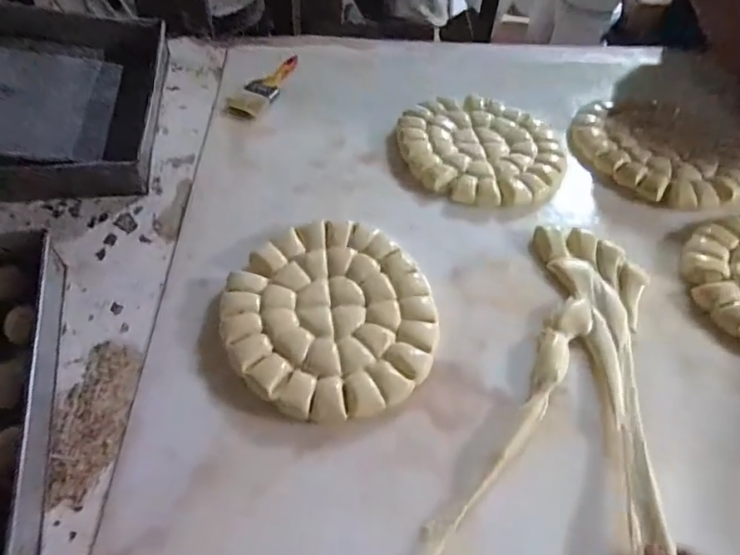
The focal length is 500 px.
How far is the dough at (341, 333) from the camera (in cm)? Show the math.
Endpoints: (218, 325), (439, 323)
True size ≈ 28.0 cm
Size in the image = √((439 - 218)² + (325 - 323)²) = 221 px
Distance from the camera = focal length × true size / size in the image = 500 × 28.0 / 221 = 63.3 cm
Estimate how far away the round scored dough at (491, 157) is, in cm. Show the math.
Endpoints: (394, 130), (564, 173)
True size ≈ 30.2 cm
Size in the image = √((564 - 394)² + (173 - 130)²) = 175 px
Distance from the camera = focal length × true size / size in the image = 500 × 30.2 / 175 = 86.3 cm
